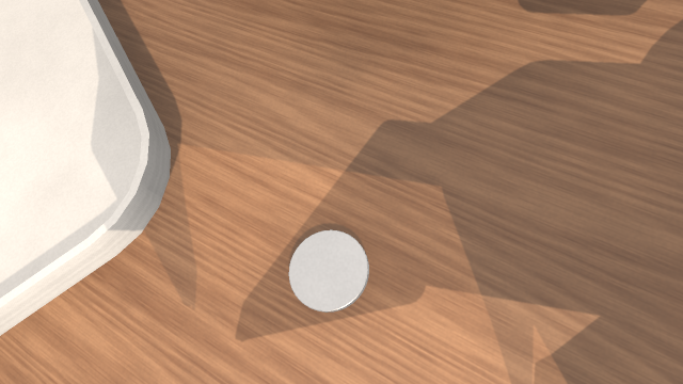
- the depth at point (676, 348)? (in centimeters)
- 10 cm
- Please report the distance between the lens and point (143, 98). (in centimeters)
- 15 cm
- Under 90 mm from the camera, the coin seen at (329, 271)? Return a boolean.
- false
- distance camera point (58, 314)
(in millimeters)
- 134 mm
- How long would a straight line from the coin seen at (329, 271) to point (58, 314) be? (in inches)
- 3 in
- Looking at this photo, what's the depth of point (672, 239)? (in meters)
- 0.10 m
